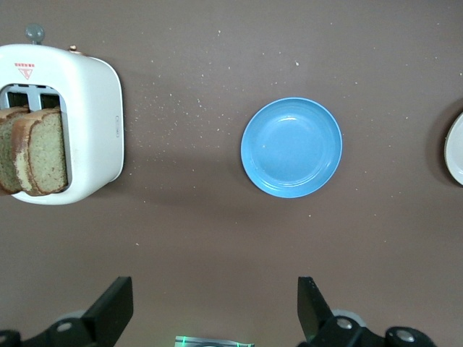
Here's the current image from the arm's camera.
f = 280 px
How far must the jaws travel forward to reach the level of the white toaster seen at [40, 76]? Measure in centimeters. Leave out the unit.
21.5
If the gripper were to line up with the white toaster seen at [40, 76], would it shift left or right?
left
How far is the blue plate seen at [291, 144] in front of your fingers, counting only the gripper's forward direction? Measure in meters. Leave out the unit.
0.405
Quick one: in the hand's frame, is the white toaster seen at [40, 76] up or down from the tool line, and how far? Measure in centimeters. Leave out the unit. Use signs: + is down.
-17.6
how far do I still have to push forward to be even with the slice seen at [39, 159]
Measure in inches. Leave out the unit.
7.3
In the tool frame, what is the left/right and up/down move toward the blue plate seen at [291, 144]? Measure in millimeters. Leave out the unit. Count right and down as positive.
[+125, -92]
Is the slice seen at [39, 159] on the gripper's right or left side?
left
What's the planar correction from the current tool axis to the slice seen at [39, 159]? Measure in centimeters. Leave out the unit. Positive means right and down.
[-23.0, -6.8]
